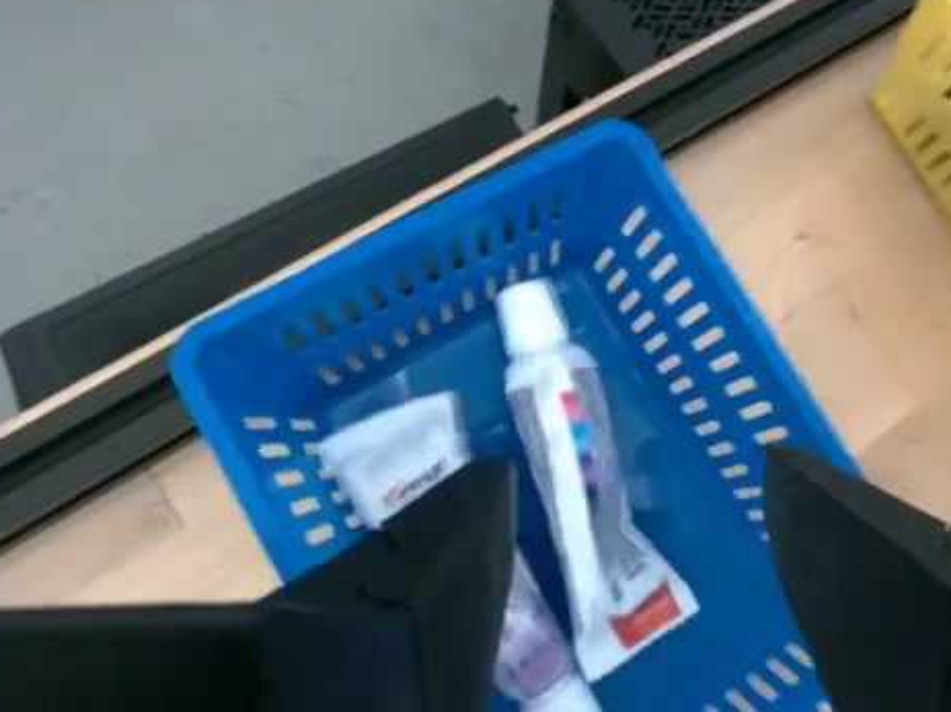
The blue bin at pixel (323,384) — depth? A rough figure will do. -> 172 mm
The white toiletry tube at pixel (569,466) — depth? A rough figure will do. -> 167 mm
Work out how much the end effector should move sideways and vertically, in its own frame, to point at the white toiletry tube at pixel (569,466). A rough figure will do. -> 11 mm to the left, 30 mm down
